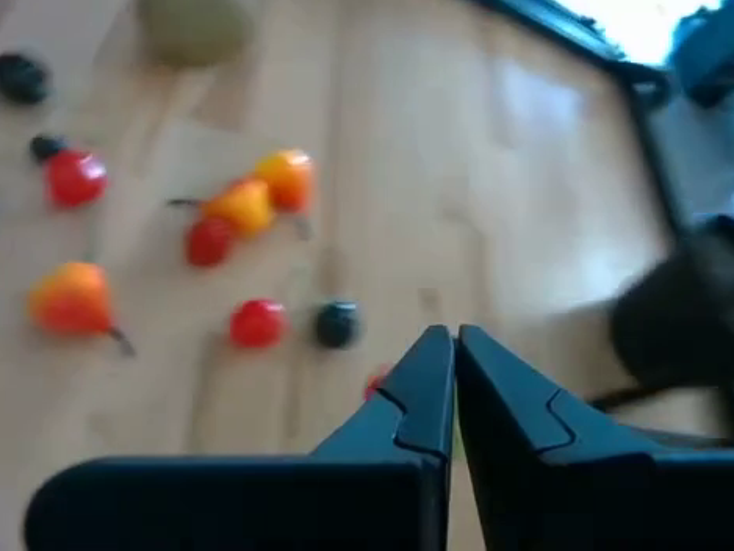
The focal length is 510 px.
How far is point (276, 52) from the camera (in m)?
0.354
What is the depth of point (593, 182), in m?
0.479
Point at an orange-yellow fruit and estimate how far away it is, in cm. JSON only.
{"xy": [241, 205], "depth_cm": 25.6}
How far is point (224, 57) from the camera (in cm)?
31.8
